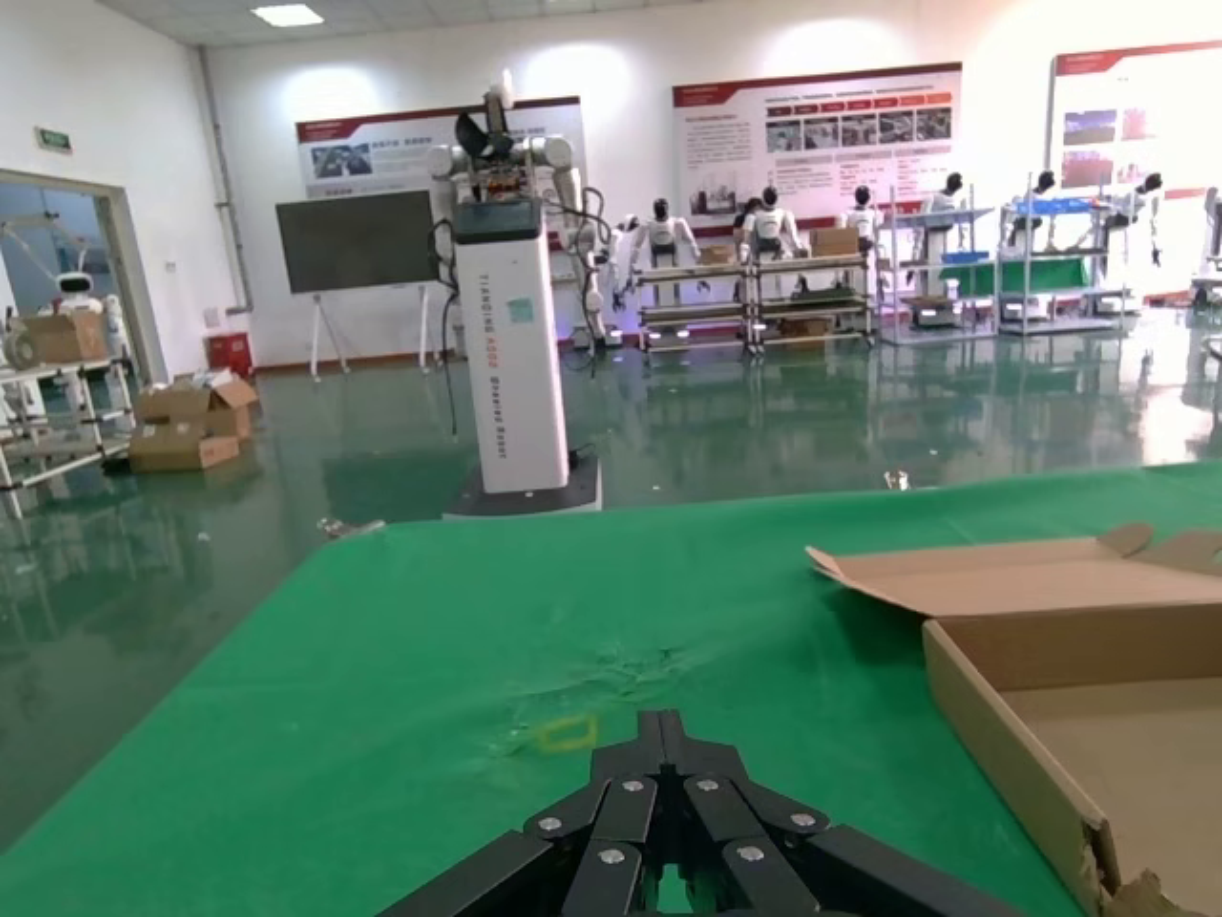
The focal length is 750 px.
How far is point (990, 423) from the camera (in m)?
3.830
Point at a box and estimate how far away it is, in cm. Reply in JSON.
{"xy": [73, 335], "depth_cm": 454.0}
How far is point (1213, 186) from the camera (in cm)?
611.9
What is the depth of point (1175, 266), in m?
6.371
